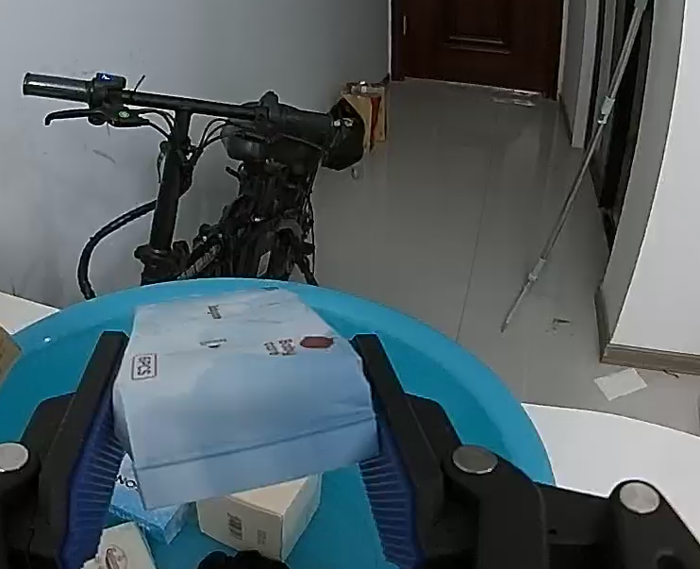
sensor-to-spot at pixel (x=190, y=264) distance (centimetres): 106
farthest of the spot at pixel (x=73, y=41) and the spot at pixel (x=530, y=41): spot at pixel (x=530, y=41)
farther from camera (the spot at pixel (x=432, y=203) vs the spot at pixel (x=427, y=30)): spot at pixel (x=427, y=30)
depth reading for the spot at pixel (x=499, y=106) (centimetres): 366
